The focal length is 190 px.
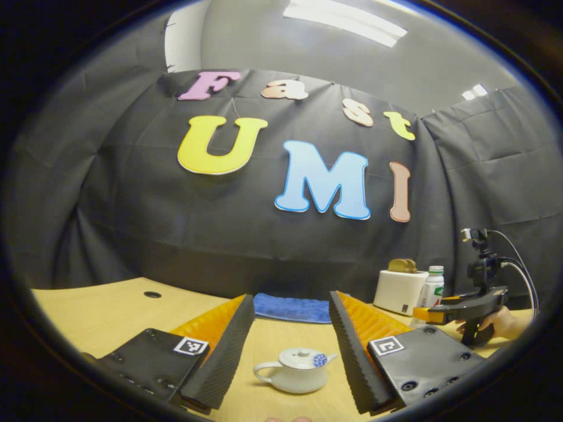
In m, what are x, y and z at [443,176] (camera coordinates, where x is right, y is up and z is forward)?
(0.979, 0.249, 0.799)

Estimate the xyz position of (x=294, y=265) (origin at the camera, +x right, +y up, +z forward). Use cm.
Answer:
(4.1, -20.7, 60.3)

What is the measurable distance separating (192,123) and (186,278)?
2.322 feet

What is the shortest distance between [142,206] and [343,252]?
2.535 ft

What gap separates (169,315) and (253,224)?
41.8cm

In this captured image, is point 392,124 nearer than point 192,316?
No

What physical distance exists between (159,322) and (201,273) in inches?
11.39

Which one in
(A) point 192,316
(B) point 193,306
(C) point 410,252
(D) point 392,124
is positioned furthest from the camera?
(D) point 392,124

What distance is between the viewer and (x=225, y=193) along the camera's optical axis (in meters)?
0.62

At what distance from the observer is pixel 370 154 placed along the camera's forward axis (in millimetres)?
765

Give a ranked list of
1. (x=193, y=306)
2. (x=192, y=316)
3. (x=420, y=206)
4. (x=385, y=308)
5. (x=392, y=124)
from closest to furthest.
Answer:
(x=192, y=316), (x=193, y=306), (x=385, y=308), (x=420, y=206), (x=392, y=124)

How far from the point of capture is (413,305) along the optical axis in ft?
1.30

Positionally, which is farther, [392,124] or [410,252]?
[392,124]

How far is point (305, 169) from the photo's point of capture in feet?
2.25

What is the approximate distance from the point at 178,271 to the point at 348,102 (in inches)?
48.92

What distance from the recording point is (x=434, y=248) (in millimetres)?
695

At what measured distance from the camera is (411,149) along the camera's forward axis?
0.84m

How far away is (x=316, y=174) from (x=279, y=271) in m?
0.42

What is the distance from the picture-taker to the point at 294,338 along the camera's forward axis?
0.34m

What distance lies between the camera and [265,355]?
0.25 metres

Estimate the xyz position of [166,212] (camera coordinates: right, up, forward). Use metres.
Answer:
(-0.408, -0.003, 0.573)

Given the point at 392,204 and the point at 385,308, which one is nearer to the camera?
the point at 385,308

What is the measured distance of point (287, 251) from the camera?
606 millimetres
